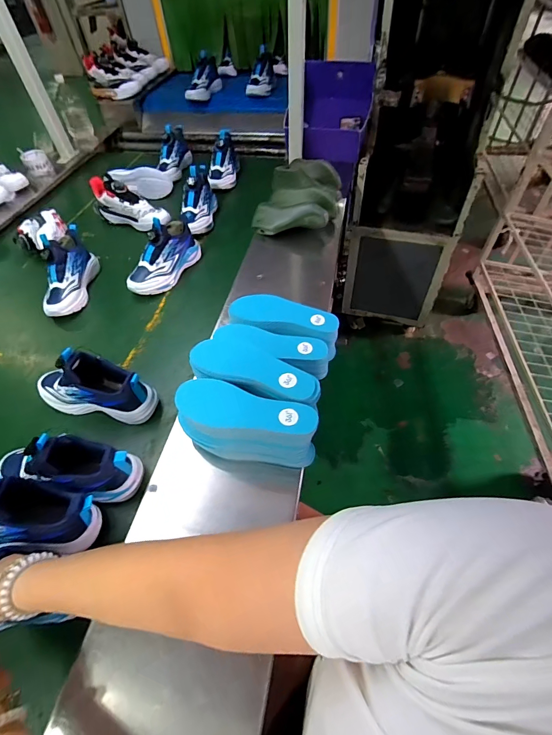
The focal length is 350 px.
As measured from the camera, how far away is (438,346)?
4.938ft

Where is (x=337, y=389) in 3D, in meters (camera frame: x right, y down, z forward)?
(0.260, 0.094, 1.450)

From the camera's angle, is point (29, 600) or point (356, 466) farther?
point (356, 466)

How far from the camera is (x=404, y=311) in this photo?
1448mm

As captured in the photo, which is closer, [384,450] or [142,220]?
[142,220]

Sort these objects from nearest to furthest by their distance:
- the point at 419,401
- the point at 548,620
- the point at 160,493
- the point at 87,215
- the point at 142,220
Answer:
1. the point at 548,620
2. the point at 142,220
3. the point at 87,215
4. the point at 160,493
5. the point at 419,401

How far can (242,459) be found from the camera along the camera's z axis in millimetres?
548

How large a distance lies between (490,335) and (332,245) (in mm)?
831

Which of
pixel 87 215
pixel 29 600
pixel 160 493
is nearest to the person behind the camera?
pixel 29 600

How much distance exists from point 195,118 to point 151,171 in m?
0.514

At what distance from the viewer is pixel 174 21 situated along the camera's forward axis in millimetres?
1461

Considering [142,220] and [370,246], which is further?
[370,246]

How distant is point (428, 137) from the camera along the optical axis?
100.3cm

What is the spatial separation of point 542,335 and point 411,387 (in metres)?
0.491

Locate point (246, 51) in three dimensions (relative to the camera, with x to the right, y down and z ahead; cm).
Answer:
(-12.4, -133.1, 145.1)

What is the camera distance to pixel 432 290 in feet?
4.338

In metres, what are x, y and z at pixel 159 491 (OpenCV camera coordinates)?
(-0.421, 0.450, 1.248)

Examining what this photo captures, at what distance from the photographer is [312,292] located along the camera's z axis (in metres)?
1.006

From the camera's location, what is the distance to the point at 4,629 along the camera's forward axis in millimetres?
427

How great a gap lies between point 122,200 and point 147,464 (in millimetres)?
775

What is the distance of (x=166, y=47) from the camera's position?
152.9 cm

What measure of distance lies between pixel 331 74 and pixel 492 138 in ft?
4.916

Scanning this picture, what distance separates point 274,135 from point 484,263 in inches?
40.38
